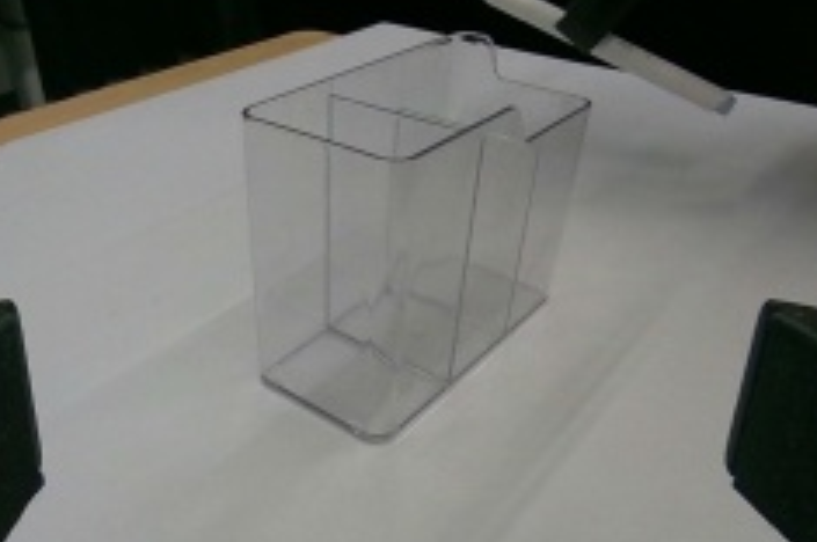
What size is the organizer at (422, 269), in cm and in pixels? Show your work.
Real size ≈ 13.0 cm
Edge pixels: (411, 49), (435, 396)
Size in pixels = √((435 − 411)² + (396 − 49)²) = 348 px
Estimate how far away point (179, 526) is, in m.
0.229
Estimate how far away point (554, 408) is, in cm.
27.3
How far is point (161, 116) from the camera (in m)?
0.514
